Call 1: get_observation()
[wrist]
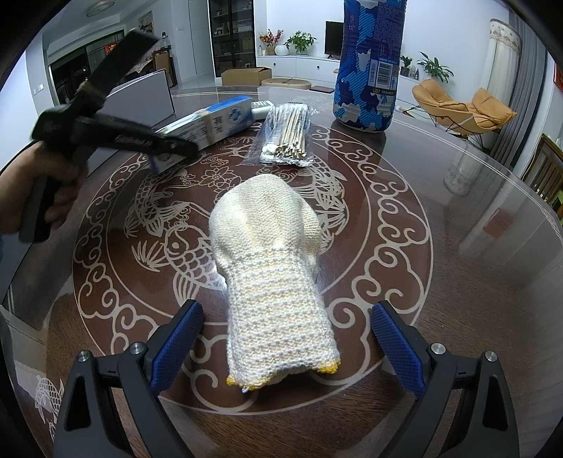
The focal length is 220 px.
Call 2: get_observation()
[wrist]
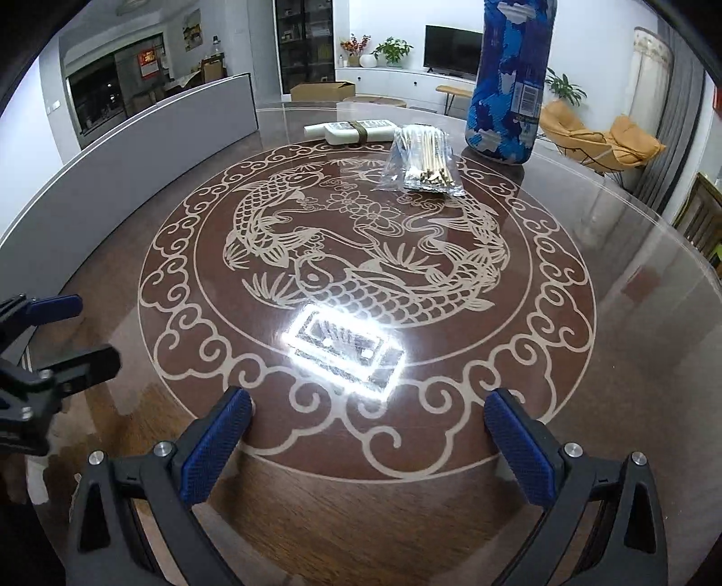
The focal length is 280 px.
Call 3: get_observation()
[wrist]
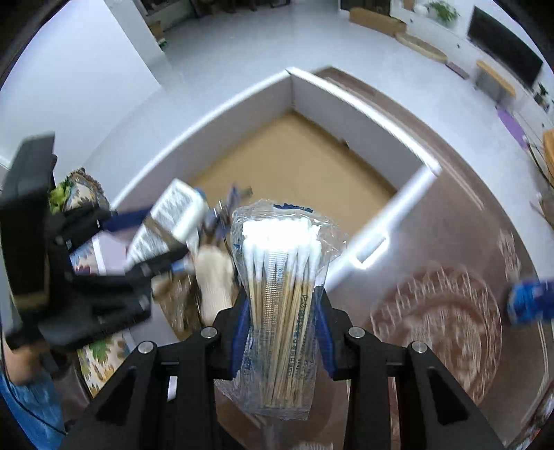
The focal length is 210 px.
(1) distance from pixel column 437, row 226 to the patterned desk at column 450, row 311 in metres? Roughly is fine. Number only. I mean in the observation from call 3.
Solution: 0.12
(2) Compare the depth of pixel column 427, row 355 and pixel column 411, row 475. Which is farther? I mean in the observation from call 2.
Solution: pixel column 427, row 355
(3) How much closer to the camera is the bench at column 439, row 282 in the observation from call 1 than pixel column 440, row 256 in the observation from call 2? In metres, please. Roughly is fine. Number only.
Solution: 0.04
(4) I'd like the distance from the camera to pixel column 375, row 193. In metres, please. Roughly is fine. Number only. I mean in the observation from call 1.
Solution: 0.18
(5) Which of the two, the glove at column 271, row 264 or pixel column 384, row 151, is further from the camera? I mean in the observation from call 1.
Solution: pixel column 384, row 151
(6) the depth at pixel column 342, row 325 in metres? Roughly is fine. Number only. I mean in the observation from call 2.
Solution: 0.14
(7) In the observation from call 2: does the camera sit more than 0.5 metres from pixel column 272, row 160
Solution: no
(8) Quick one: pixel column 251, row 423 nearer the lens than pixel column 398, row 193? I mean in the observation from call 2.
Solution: yes
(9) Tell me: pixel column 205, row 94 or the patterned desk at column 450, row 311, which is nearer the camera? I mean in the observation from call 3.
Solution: patterned desk at column 450, row 311
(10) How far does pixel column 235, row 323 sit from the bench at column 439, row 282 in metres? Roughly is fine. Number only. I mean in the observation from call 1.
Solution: 0.14
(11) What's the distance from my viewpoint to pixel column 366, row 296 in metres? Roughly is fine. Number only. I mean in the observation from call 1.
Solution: 0.12
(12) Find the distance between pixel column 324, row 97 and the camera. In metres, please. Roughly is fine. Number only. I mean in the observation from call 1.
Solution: 0.37
